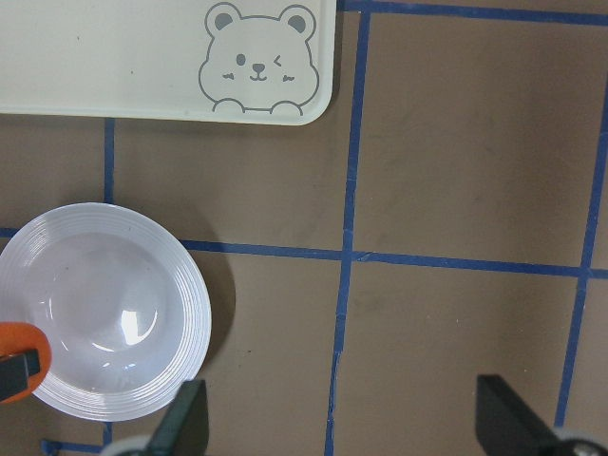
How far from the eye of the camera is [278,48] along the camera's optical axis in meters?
0.42

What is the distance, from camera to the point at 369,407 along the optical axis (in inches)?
18.40

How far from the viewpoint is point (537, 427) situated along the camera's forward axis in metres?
0.11

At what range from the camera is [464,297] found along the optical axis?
0.45 m

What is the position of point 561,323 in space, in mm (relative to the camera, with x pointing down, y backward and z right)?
(101, -447, 257)

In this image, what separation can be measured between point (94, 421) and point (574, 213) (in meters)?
0.55

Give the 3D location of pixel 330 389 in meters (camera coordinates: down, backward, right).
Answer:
(0.174, -0.466, 0.022)

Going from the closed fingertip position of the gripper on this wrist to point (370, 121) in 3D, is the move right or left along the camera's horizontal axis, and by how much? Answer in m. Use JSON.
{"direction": "right", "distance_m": 0.048}

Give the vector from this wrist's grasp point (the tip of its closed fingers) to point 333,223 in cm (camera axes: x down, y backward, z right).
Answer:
(-6.1, -28.1, 1.3)

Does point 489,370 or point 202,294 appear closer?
point 202,294

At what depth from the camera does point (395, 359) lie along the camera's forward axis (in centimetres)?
45.9

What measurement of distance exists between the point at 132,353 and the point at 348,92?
34.6cm

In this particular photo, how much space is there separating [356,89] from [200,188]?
0.18 m

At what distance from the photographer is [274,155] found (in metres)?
0.43

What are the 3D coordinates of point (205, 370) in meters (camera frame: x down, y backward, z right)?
(0.155, -0.468, -0.111)

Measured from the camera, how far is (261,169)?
43.6cm

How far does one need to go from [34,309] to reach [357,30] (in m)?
0.42

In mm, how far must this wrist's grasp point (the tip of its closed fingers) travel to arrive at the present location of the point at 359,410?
341

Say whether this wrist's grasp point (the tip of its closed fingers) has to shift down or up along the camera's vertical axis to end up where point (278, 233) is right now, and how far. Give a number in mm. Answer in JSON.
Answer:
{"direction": "up", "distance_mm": 52}

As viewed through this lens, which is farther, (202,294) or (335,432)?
(335,432)

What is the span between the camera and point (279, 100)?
1.393 feet

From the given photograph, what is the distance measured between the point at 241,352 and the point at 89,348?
15.9 centimetres

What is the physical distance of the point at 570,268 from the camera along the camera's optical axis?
439 millimetres

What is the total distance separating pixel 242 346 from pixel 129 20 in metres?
0.34
